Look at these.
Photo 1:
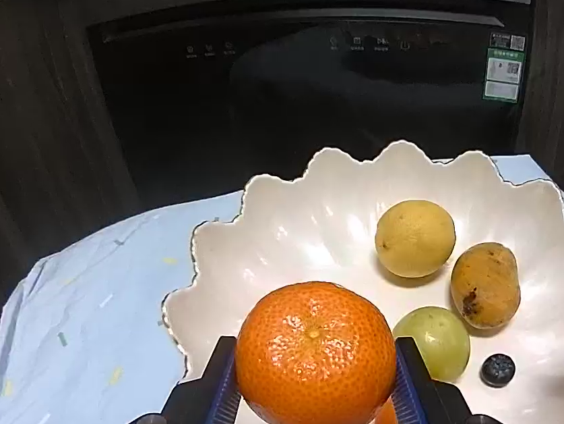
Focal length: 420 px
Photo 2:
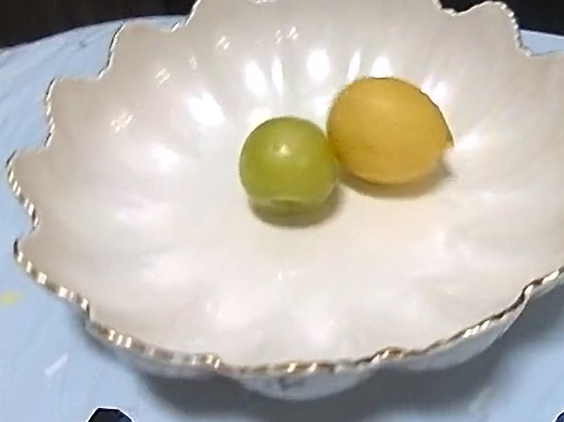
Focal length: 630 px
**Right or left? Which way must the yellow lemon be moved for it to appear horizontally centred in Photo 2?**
left

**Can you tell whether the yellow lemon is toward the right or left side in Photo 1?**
right

